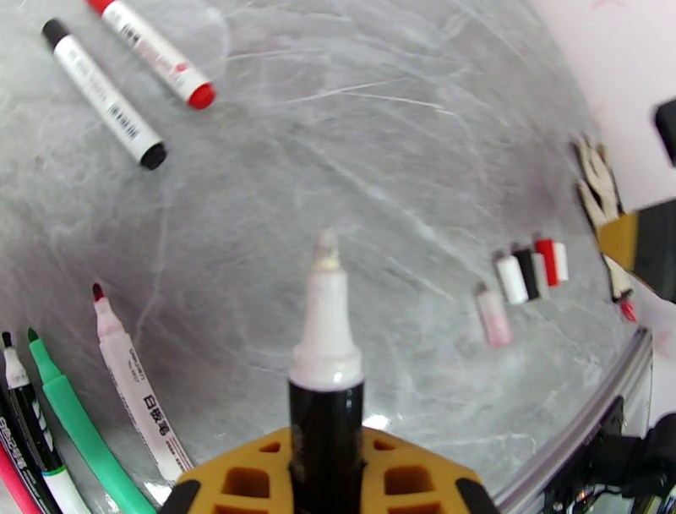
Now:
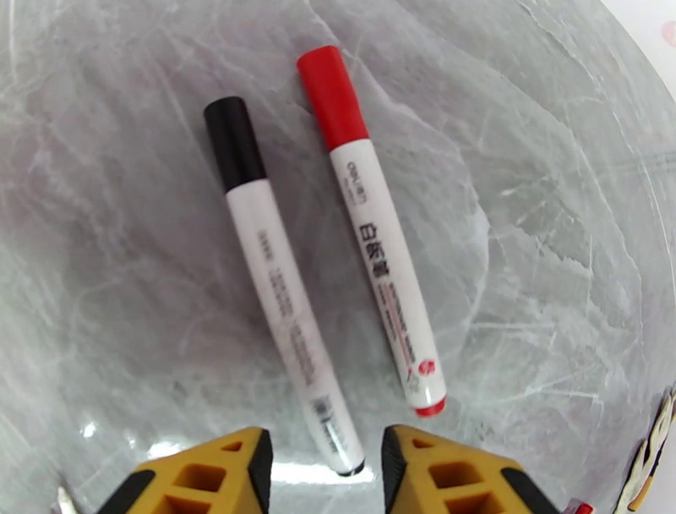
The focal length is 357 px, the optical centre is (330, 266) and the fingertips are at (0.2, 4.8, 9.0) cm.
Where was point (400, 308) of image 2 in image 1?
[152, 47]
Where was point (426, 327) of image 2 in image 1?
[173, 51]
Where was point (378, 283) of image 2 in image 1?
[136, 47]
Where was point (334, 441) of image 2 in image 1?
[128, 129]
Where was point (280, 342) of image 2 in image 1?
[85, 91]
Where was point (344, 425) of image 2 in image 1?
[134, 118]
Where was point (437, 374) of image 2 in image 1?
[192, 70]
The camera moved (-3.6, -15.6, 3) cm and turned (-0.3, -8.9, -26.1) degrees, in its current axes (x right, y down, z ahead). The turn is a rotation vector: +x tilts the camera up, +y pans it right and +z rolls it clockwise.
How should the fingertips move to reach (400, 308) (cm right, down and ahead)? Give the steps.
Same point in image 1: (152, 47)
Lens distortion: too large to triangulate
Depth ≈ 11.9 cm
Right of the camera = (x - centre x) * depth / focal length = (400 - 330) * 11.9 / 357 = 2.3 cm
Down from the camera = (y - centre y) * depth / focal length = (308 - 266) * 11.9 / 357 = 1.4 cm
From the fingertips = (right, down, depth) - fingertips = (2.3, 1.4, 11.9) - (0.2, 4.8, 9.0) = (2.1, -3.4, 2.9) cm
If I closed now, would that point be between the fingertips? no
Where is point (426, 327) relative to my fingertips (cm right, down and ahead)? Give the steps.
Same point in image 1: (173, 51)
Lens distortion: too large to triangulate
Depth ≈ 12.3 cm
Right of the camera = (x - centre x) * depth / focal length = (426 - 330) * 12.3 / 357 = 3.3 cm
Down from the camera = (y - centre y) * depth / focal length = (327 - 266) * 12.3 / 357 = 2.1 cm
From the fingertips = (right, down, depth) - fingertips = (3.3, 2.1, 12.3) - (0.2, 4.8, 9.0) = (3.1, -2.7, 3.3) cm
If I closed now, would that point be between the fingertips? no
